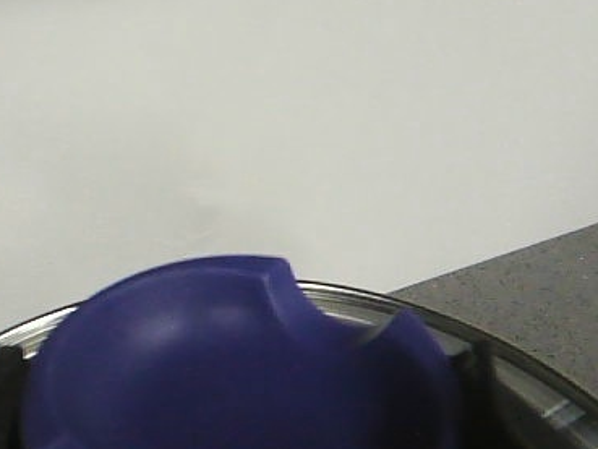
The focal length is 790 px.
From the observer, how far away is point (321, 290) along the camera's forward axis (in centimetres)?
22.4

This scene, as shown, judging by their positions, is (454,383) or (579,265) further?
(579,265)

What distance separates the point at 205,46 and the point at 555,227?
13.16 inches

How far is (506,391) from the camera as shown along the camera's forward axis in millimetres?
95

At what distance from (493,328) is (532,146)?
14.1 centimetres

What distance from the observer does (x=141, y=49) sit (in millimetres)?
384

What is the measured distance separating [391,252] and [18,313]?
9.71 inches

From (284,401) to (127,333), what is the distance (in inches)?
0.97

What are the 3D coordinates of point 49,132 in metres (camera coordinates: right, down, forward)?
(-0.122, -0.045, 0.378)

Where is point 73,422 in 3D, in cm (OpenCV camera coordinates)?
(-2.8, 2.4, 9.8)

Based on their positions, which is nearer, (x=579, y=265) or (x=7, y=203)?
(x=7, y=203)

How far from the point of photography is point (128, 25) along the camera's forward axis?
1.231 feet

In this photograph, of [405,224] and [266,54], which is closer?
[266,54]

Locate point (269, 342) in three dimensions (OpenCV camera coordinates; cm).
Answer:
(-0.4, 1.7, 11.6)

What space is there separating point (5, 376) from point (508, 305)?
466 millimetres

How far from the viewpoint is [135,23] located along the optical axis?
14.83 inches

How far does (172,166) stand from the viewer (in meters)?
0.424

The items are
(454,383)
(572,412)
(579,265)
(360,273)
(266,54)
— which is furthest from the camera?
(579,265)

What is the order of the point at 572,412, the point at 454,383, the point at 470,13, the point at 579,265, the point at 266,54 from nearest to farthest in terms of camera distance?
1. the point at 454,383
2. the point at 572,412
3. the point at 266,54
4. the point at 470,13
5. the point at 579,265

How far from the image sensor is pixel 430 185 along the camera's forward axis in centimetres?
53.1

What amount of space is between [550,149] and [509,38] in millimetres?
103

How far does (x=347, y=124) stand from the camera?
473mm

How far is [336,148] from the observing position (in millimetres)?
477
